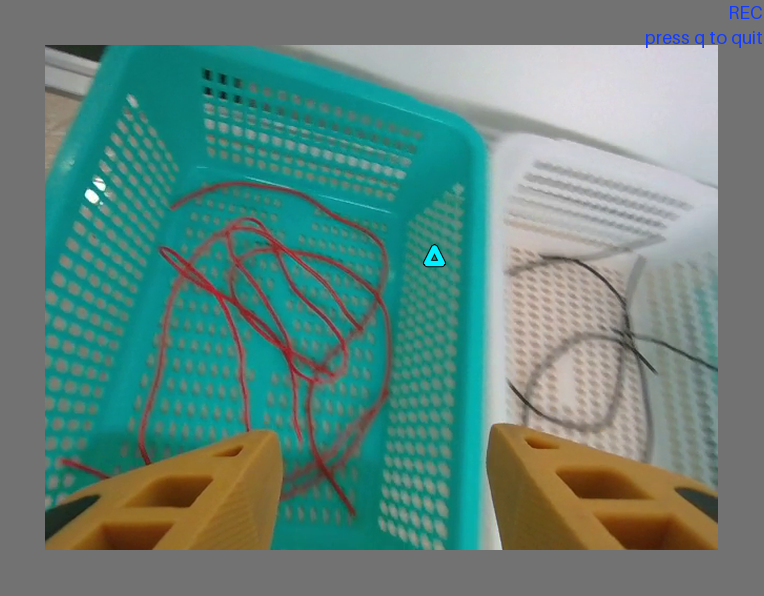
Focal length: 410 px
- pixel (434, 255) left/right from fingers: right by 42 millimeters
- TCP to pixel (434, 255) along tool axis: 235 millimeters
